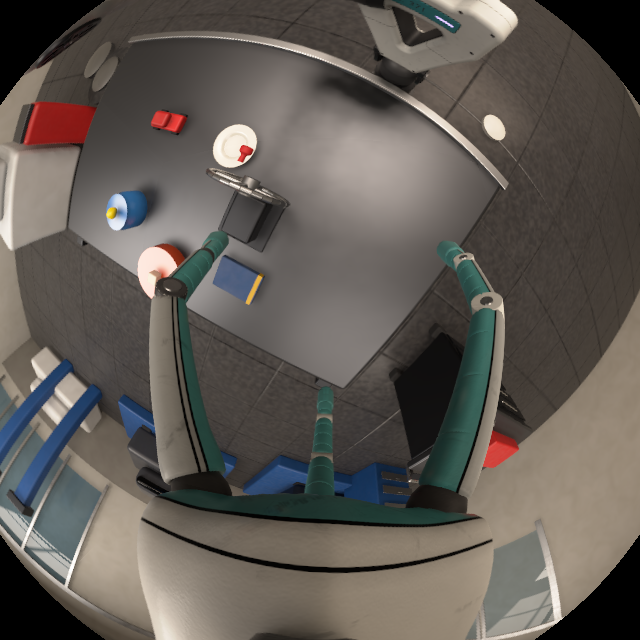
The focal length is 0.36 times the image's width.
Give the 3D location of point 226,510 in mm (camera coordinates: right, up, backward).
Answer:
(-13, -27, -23)

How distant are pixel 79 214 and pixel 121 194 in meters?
0.42

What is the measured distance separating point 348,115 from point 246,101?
260mm

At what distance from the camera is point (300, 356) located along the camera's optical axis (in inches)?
28.60

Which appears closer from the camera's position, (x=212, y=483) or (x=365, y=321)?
(x=212, y=483)

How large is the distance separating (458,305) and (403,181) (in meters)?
1.32

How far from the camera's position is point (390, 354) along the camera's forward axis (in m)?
1.71

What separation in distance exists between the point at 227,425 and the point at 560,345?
154.82 inches

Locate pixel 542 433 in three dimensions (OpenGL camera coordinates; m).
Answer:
(3.652, -1.863, -2.211)

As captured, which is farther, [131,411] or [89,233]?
[131,411]

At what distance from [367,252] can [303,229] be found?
0.558ft

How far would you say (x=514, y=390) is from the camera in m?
1.89

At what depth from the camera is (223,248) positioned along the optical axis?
14.5 centimetres

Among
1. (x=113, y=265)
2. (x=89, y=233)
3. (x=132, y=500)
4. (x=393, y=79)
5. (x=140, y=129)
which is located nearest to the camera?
(x=393, y=79)

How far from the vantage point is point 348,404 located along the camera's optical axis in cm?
200.1

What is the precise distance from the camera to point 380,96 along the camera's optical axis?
360 millimetres

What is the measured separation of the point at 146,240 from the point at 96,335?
2581mm

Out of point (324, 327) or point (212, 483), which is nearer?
point (212, 483)

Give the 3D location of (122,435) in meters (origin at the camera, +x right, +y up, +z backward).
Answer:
(-3.665, -2.144, -2.813)

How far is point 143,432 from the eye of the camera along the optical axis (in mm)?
2292

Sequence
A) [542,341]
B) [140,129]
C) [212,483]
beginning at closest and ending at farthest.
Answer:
[212,483], [140,129], [542,341]

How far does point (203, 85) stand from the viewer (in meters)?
0.34

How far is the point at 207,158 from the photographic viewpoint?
45.2cm
